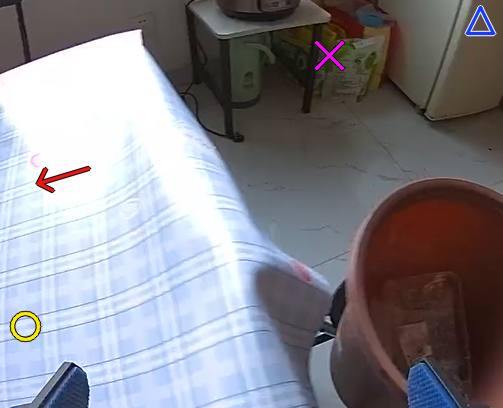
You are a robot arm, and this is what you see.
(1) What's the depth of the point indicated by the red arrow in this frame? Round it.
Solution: around 36 centimeters
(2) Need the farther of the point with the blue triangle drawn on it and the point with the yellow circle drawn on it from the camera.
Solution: the point with the blue triangle drawn on it
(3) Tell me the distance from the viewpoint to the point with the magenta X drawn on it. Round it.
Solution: around 137 centimeters
